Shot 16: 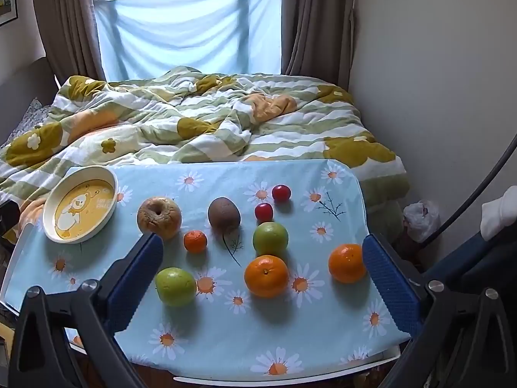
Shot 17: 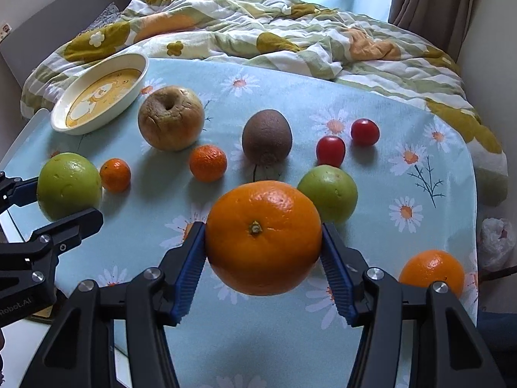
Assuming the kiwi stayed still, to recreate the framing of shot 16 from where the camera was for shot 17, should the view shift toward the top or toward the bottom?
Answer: toward the top
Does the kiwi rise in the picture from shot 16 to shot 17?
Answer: yes
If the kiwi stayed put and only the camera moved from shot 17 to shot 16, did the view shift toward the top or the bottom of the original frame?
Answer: the top
